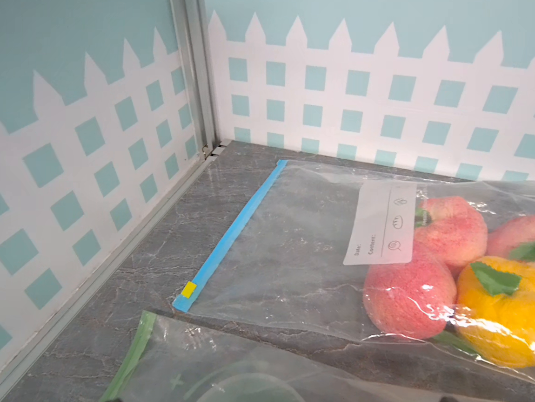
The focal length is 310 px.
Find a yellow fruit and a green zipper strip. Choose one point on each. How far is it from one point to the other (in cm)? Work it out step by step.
Yellow fruit: at (514, 326), depth ~ 20.2 cm
Green zipper strip: at (148, 318), depth ~ 26.5 cm
Offset in the image plane ~ 26.3 cm
Depth offset = 26.5 - 20.2 = 6.3 cm
Total distance = sqrt(offset in the image plane**2 + depth offset**2) = sqrt(26.3**2 + 6.3**2) = 27.0 cm
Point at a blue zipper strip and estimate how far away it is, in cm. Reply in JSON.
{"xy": [182, 303], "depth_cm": 28.0}
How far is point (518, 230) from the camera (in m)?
0.26
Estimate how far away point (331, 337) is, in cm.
25.9
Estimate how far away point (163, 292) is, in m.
0.30
